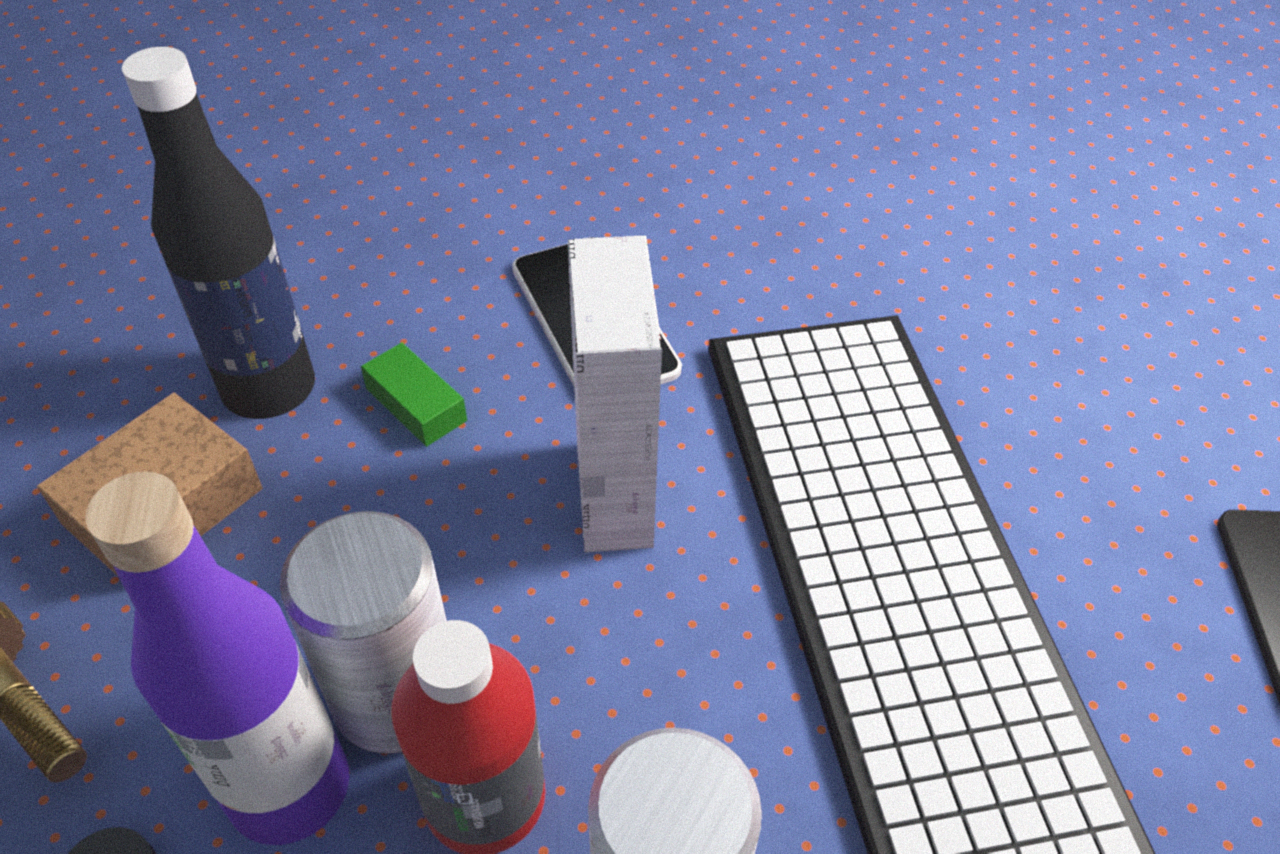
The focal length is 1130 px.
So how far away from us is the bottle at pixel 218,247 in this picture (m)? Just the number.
0.603
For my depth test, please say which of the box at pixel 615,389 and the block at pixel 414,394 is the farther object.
block
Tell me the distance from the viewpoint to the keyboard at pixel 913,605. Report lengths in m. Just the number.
0.607
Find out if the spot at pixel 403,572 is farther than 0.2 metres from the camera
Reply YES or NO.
YES
